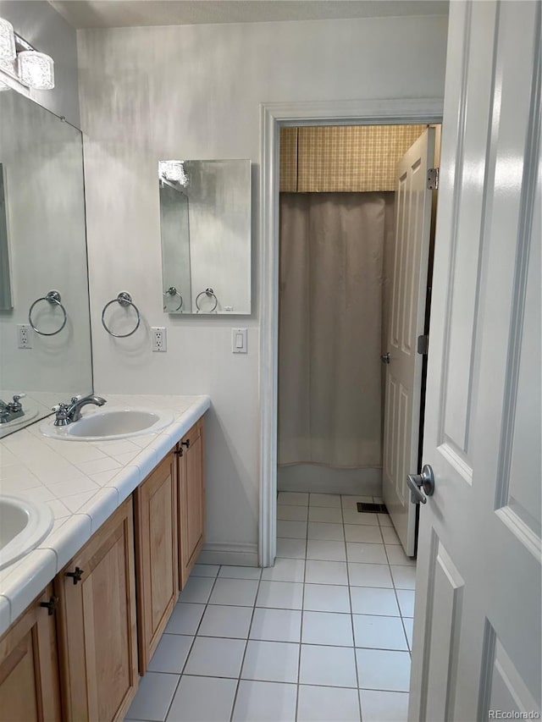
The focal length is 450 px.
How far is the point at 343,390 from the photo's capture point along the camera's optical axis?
3.03 m

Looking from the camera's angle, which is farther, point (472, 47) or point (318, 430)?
point (318, 430)

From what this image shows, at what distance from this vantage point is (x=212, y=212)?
2064 mm

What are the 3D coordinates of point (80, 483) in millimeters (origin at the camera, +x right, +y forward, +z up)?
(-502, 1190, -324)

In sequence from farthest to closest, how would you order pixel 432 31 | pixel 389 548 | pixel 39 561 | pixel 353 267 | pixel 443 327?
1. pixel 353 267
2. pixel 389 548
3. pixel 432 31
4. pixel 443 327
5. pixel 39 561

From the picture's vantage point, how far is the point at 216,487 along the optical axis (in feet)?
7.42

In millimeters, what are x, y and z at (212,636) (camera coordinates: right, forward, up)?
(-233, 1814, -1108)

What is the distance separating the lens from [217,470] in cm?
225

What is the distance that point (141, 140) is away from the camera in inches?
80.4

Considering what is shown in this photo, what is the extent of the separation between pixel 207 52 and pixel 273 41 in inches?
11.3

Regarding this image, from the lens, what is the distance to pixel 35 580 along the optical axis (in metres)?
0.82

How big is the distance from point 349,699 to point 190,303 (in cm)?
167

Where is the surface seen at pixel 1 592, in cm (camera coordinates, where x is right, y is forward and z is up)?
(-45, 75, -39)

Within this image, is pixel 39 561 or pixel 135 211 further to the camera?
pixel 135 211

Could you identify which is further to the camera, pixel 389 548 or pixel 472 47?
pixel 389 548

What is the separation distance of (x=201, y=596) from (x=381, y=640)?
0.81 metres

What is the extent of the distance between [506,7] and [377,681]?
6.30ft

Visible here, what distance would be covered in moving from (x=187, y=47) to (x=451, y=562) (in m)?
2.19

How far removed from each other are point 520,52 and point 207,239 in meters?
1.57

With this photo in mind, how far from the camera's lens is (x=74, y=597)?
1.00 m

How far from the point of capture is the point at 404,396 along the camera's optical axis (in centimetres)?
244

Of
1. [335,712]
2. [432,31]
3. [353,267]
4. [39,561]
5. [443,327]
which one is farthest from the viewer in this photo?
[353,267]

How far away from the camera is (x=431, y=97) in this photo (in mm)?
1905
